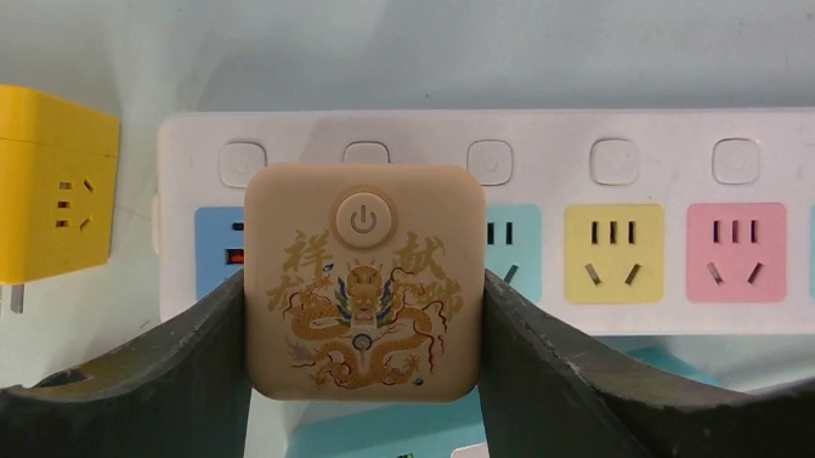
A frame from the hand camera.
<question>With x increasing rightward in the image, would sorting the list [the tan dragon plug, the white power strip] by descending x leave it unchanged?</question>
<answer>No.</answer>
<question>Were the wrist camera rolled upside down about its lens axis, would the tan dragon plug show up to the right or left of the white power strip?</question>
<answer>Right.</answer>
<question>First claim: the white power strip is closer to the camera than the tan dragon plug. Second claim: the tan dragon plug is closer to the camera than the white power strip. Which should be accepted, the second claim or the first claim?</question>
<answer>The second claim.</answer>
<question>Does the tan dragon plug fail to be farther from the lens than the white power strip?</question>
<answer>Yes.</answer>
